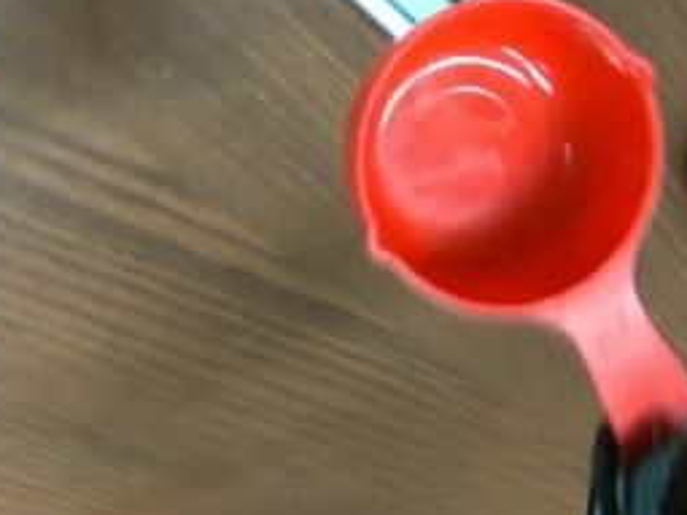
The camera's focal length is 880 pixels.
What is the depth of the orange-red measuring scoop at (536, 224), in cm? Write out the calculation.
Physical span ≈ 5.9 cm
Endpoints: (369, 249), (652, 207)
Span in pixels = √((652 - 369)² + (249 - 207)²) = 286 px
Depth = focal length × physical span / span in pixels = 880 × 5.9 / 286 = 18.2 cm
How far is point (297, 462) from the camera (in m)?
0.435
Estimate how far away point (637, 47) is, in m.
0.436
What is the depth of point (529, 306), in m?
0.178
